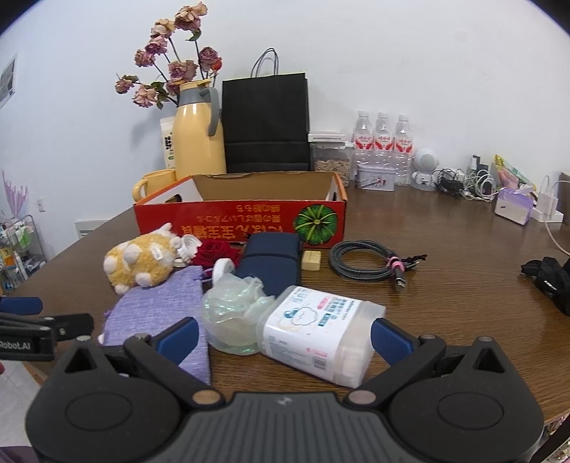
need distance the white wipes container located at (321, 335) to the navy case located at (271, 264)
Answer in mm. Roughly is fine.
That's roughly 127 mm.

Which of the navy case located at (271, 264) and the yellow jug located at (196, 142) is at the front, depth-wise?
That would be the navy case.

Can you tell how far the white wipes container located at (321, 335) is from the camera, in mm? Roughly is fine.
Somewhere near 171 mm.

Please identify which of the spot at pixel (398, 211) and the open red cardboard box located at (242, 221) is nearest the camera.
The open red cardboard box located at (242, 221) is closer to the camera.

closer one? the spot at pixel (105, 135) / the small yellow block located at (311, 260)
the small yellow block located at (311, 260)

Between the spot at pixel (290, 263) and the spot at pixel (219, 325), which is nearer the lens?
Should be the spot at pixel (219, 325).

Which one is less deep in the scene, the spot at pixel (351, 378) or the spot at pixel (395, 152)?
It looks like the spot at pixel (351, 378) is nearer.

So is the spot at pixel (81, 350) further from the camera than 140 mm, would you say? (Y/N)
N

